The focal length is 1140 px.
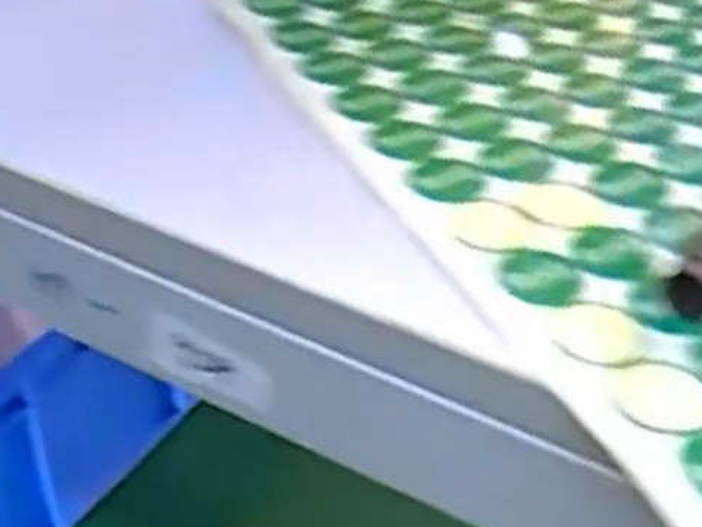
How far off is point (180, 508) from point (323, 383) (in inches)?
24.69

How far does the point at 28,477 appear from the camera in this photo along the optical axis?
2.479 ft

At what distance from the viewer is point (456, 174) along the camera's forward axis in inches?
12.31

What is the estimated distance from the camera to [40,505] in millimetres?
778

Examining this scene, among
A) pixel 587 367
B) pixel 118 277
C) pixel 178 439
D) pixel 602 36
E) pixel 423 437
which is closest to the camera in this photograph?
pixel 587 367

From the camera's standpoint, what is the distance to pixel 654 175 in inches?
12.49

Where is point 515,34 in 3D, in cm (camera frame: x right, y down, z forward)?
(5.5, -7.7, 38.1)

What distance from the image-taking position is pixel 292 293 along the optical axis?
0.921 feet

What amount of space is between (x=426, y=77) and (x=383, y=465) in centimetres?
12.7

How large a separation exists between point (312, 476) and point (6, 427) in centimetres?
26.6

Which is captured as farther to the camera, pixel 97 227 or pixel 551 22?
pixel 551 22

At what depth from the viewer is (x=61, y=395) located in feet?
2.485

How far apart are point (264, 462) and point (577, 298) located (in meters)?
0.638

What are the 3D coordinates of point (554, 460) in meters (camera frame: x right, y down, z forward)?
(0.047, 0.045, 0.264)

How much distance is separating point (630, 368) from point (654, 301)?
23 mm

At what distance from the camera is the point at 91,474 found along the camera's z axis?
0.814 m

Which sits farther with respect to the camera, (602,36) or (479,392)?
(602,36)

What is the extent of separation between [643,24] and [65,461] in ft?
1.779

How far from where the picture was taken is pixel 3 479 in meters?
0.729

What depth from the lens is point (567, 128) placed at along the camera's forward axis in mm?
334

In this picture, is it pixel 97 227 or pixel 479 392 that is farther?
pixel 97 227

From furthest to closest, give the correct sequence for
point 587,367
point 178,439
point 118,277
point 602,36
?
point 178,439 → point 602,36 → point 118,277 → point 587,367

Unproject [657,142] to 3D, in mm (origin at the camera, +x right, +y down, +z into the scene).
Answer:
(90, -36, 335)
